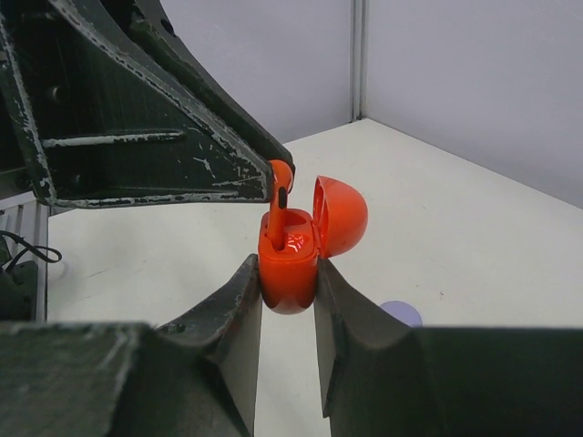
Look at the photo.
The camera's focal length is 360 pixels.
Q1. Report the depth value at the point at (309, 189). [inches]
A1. 24.1 in.

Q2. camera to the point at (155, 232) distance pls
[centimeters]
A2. 54.6 cm.

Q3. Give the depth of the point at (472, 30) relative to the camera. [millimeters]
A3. 584 mm.

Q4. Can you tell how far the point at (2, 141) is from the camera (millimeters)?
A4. 119 mm.

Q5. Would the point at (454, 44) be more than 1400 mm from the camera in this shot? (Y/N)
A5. N.

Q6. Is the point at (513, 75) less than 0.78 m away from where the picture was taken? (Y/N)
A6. Y.

